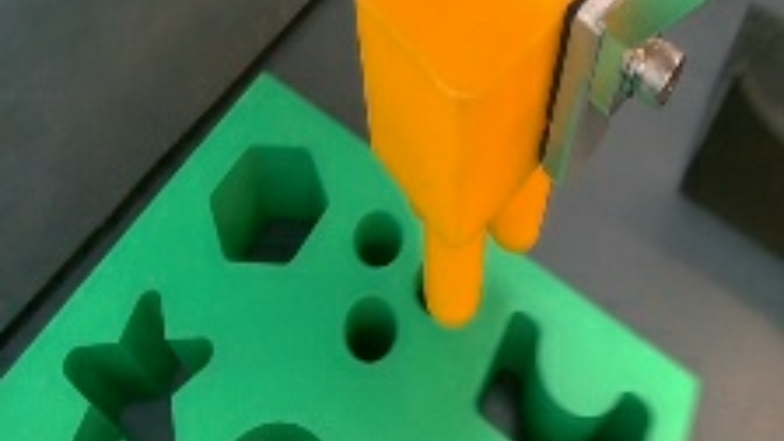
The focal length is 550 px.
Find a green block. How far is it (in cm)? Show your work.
Position in the image: (271, 288)
Edges: (36, 343), (645, 343)
Size in the image = 645 - 36 = 609 px
Actual size: about 24.3 cm
Distance from the camera = focal length * actual size / size in the image = 550 * 24.3 / 609 = 21.9 cm
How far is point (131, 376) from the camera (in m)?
0.234
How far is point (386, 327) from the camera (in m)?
0.237
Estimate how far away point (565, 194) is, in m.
0.315
